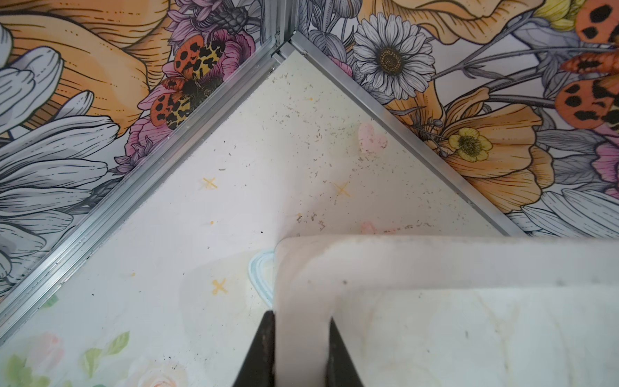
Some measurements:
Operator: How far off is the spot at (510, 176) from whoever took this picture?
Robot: 0.35 m
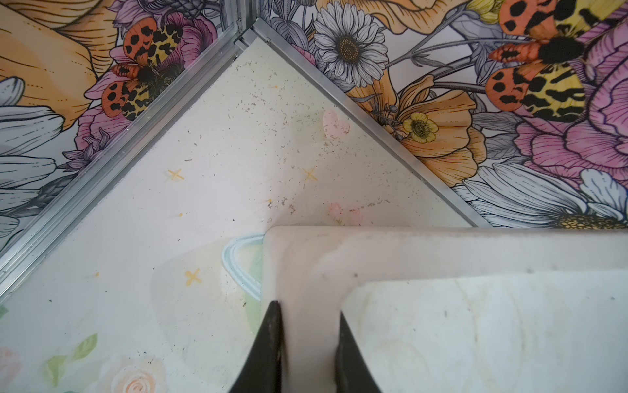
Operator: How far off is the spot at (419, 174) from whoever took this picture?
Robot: 0.39 m
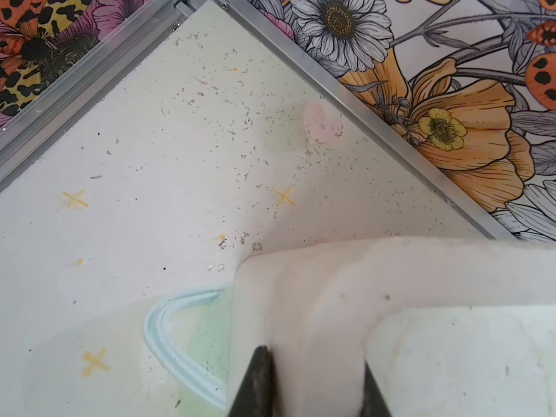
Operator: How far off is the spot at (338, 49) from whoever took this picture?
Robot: 0.35 m
